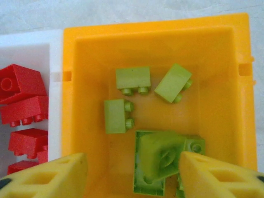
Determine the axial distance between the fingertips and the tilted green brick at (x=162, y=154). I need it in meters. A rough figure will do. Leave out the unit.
0.04
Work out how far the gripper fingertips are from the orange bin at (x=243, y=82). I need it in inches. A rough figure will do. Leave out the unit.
3
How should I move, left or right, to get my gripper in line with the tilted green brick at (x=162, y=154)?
right
